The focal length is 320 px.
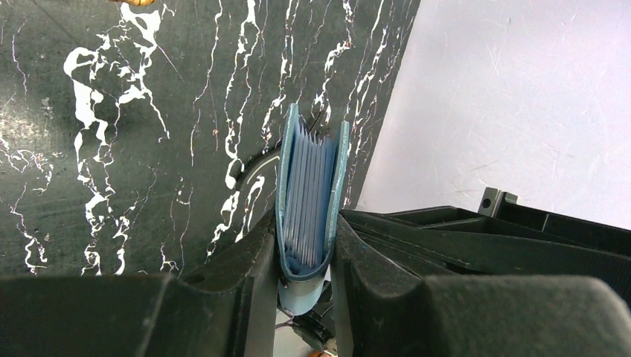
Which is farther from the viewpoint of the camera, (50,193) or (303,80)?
(303,80)

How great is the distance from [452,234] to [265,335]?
0.322 ft

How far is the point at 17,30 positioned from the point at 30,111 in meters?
0.045

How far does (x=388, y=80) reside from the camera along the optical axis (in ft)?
1.931

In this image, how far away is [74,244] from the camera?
239 mm

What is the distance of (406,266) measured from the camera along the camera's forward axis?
0.151 metres

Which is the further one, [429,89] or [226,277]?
[429,89]

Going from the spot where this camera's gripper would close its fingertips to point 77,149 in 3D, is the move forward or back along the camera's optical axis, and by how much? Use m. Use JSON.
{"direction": "forward", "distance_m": 0.068}

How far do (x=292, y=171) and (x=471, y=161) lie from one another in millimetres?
552

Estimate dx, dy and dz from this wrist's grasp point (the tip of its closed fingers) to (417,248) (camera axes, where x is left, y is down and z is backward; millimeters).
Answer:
(-53, 13, -1)

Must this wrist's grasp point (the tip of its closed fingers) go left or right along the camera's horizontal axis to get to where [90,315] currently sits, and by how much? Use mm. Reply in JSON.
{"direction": "left", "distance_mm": 19}

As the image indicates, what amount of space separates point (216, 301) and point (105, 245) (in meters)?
0.266

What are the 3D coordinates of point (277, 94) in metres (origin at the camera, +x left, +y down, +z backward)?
(0.036, -0.097, -0.360)

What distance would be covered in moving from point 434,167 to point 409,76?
0.183 metres

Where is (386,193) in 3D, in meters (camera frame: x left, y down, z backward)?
(-0.162, 0.026, -0.680)

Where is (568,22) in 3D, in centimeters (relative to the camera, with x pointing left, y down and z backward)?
(-40.1, -24.6, -49.2)

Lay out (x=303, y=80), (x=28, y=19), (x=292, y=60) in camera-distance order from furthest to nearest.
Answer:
(x=303, y=80) > (x=292, y=60) > (x=28, y=19)

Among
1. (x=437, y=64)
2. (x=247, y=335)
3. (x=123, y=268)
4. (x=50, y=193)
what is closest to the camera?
(x=247, y=335)

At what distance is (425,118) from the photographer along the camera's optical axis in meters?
0.619

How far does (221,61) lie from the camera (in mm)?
285

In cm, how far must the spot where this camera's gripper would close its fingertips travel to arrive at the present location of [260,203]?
26.8

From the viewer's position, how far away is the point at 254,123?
34.9 cm

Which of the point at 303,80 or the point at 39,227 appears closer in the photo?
the point at 39,227

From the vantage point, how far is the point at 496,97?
1.815 ft

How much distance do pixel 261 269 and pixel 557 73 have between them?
0.618m

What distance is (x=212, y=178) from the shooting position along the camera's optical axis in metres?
0.329

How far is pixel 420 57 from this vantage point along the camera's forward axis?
0.612 metres
